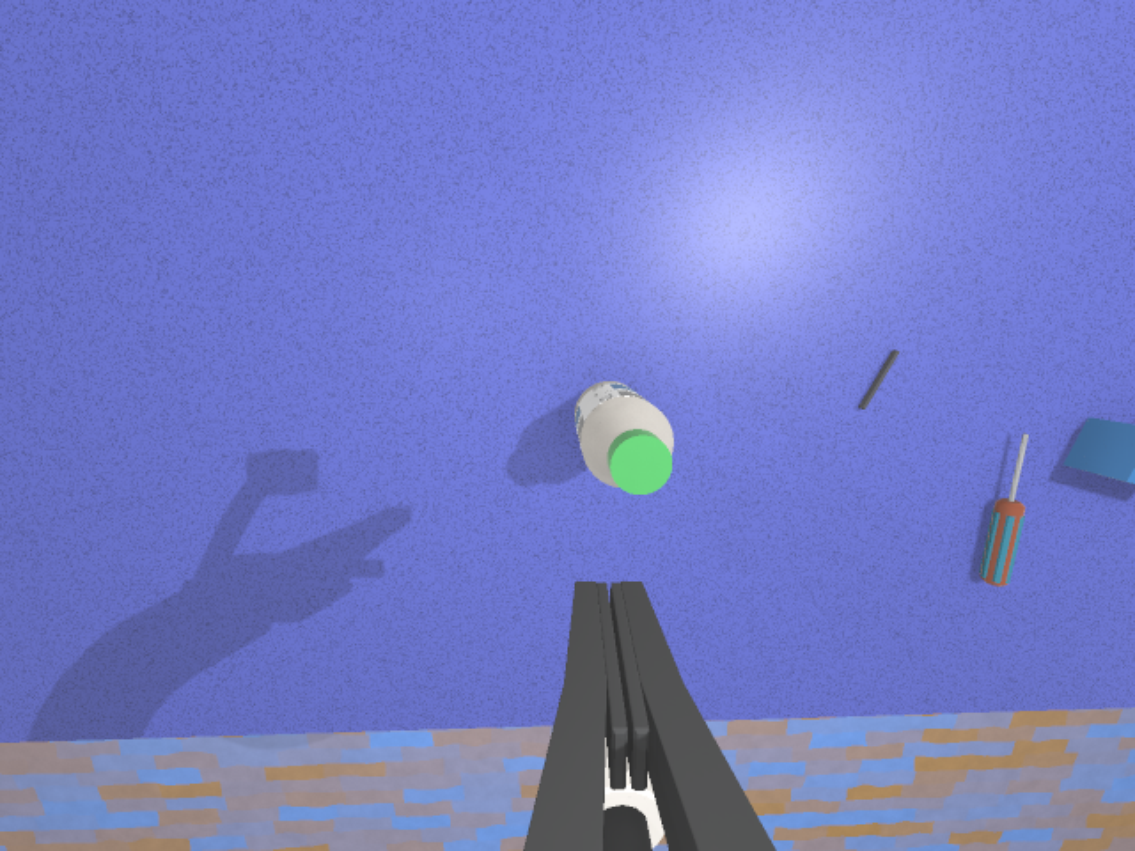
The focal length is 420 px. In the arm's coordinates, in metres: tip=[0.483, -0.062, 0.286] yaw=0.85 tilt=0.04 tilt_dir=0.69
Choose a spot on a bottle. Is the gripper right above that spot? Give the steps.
Bottle: pixel (632, 445)
Going straight down, the gripper lands at: (568, 410)
Offset right in the image ≈ 0.026 m
Offset up in the image ≈ 0.005 m, ignoring height (the point only appears below the landing spot because of the viewpoint)
Image right, in the arm's axes = (cos(yaw), sin(yaw)) = (cos(0.85), sin(0.85)) = (0.660, 0.751)
Image up, in the arm's axes = (-sin(yaw), cos(yaw)) = (-0.751, 0.660)
Move = offset right × image right + offset up × image up = 0.026 × (0.660, 0.751) + 0.005 × (-0.751, 0.660) = (0.013, 0.023) m
New position = tip + move = (0.483, -0.062) + (0.013, 0.023) = (0.496, -0.039) m
Distance to move = √(0.013² + 0.023²) = 0.026 m
Lined up (within 0.02 m)? 0.026 ≥ 0.02, so no
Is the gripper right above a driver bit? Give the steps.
Driver bit: pixel (878, 380)
Going straight down, the gripper lands at: (568, 410)
Offset right in the image ≈ 0.234 m
Offset up in the image ≈ 0.020 m
Image right, in the arm's axes = (cos(yaw), sin(yaw)) = (cos(0.85), sin(0.85)) = (0.660, 0.751)
Image up, in the arm's axes = (-sin(yaw), cos(yaw)) = (-0.751, 0.660)
Move = offset right × image right + offset up × image up = 0.234 × (0.660, 0.751) + 0.020 × (-0.751, 0.660) = (0.139, 0.189) m
New position = tip + move = (0.483, -0.062) + (0.139, 0.189) = (0.622, 0.127) m
Distance to move = √(0.139² + 0.189²) = 0.235 m
Lined up (within 0.02 m)? 0.235 ≥ 0.02, so no
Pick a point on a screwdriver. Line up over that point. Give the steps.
Screwdriver: pixel (1004, 532)
Going straight down, the gripper lands at: (568, 410)
Offset right in the image ≈ 0.348 m
Offset up in the image ≈ -0.103 m
Image right, in the arm's axes = (cos(yaw), sin(yaw)) = (cos(0.85), sin(0.85)) = (0.660, 0.751)
Image up, in the arm's axes = (-sin(yaw), cos(yaw)) = (-0.751, 0.660)
Move = offset right × image right + offset up × image up = 0.348 × (0.660, 0.751) + (-0.103) × (-0.751, 0.660) = (0.307, 0.193) m
New position = tip + move = (0.483, -0.062) + (0.307, 0.193) = (0.790, 0.131) m
Distance to move = √(0.307² + 0.193²) = 0.363 m
Lined up to begin with (within 0.02 m)? 0.363 ≥ 0.02, so no
